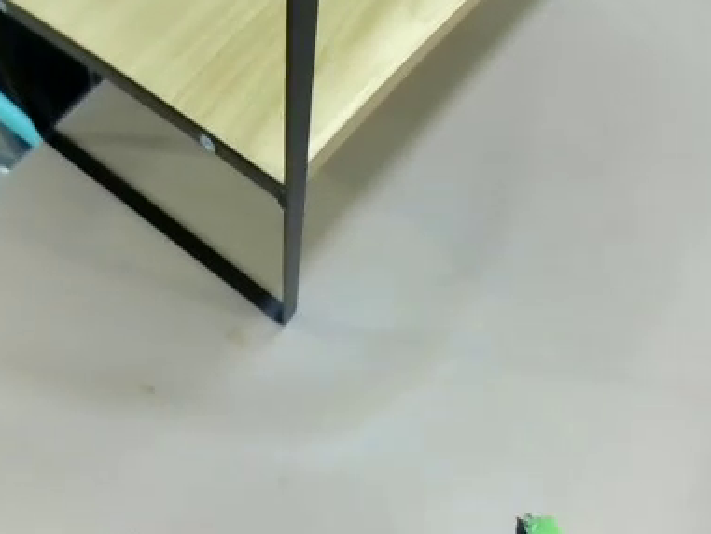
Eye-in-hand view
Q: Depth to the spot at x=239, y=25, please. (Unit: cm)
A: That's 25.6 cm.
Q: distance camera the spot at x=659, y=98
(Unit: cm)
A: Roughly 47.4 cm.
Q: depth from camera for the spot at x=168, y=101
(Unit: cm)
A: 24.0 cm from the camera.
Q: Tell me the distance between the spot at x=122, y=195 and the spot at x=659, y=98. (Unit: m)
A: I'd say 0.392 m.
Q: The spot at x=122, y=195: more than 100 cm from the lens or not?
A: No
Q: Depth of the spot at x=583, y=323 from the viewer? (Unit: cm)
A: Roughly 40.0 cm from the viewpoint.
